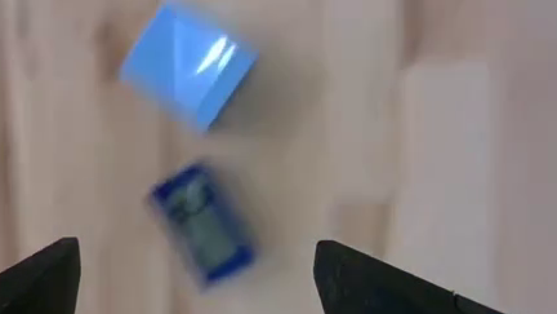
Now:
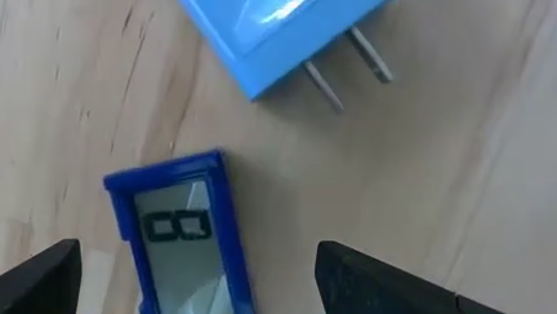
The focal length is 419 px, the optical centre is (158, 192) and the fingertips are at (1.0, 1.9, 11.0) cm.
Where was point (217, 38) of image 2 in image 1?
[179, 110]
